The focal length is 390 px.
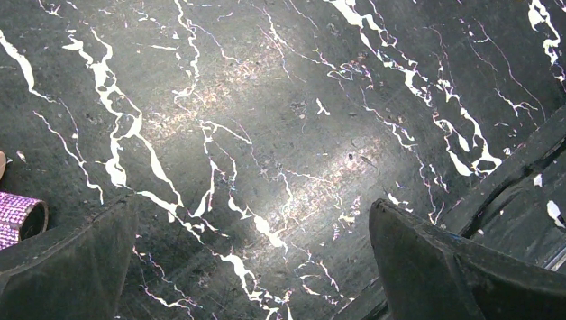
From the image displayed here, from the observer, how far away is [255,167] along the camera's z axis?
292 millimetres

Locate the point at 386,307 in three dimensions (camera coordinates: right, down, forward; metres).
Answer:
(0.081, 0.117, 0.314)

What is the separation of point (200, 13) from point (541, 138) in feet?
1.023

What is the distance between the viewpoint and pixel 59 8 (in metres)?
0.265

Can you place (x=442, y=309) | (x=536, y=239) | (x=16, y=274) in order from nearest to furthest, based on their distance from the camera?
(x=16, y=274), (x=442, y=309), (x=536, y=239)

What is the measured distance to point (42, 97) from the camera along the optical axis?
259 mm

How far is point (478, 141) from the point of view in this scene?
1.116ft

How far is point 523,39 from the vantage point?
0.358m

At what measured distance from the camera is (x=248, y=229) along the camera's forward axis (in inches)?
11.35

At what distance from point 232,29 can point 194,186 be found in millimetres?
122

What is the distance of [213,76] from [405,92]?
157mm

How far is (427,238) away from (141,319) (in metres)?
0.231

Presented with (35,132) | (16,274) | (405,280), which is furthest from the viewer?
(35,132)

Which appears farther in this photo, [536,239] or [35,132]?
[536,239]

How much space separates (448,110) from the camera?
13.20 inches

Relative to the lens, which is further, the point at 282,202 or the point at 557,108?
the point at 557,108

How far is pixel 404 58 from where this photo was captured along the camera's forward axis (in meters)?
0.328

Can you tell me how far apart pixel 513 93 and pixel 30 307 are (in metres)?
0.385

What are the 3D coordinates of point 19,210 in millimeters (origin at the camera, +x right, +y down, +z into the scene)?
(-150, 29, 211)

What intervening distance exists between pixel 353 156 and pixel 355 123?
0.026 m

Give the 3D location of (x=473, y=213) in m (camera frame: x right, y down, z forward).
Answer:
(0.160, 0.045, 0.338)

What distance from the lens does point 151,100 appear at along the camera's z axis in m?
0.277
